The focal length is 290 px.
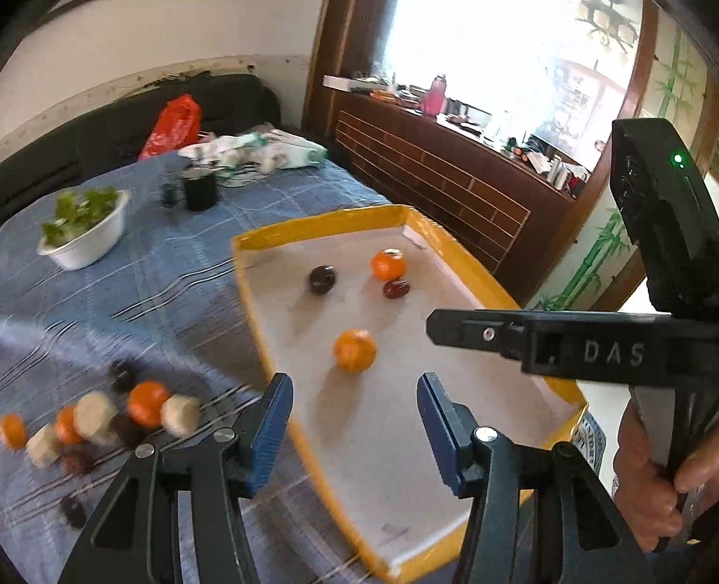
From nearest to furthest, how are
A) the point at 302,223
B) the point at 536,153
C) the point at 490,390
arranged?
the point at 490,390, the point at 302,223, the point at 536,153

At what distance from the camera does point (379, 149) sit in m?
1.044

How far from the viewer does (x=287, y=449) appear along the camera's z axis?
17.9 centimetres

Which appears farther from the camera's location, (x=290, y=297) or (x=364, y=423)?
(x=290, y=297)

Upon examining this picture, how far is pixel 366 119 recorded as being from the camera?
40.88 inches

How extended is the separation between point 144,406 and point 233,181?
391 mm

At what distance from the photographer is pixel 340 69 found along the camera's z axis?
42.44 inches

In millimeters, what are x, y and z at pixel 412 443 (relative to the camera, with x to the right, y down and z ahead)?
(42, 116, 193)

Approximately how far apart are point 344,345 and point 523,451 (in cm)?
16.1

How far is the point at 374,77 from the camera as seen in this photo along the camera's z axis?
43.12 inches

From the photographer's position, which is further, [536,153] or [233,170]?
[536,153]

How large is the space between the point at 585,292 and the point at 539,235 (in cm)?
29.4

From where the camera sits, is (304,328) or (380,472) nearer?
(380,472)

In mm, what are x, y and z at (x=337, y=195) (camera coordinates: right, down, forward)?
(-33, -147, 410)

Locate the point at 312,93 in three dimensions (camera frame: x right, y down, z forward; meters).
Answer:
(-0.268, -1.159, 1.340)

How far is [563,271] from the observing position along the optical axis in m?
0.806

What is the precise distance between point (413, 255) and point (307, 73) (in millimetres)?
1593

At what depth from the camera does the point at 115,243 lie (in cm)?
27.1

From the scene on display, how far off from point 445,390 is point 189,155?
0.573 m

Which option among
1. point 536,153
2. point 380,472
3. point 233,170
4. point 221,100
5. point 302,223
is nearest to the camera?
point 380,472

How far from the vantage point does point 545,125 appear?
660 mm

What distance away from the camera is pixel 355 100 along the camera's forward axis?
41.45 inches

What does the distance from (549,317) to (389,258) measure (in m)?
0.221
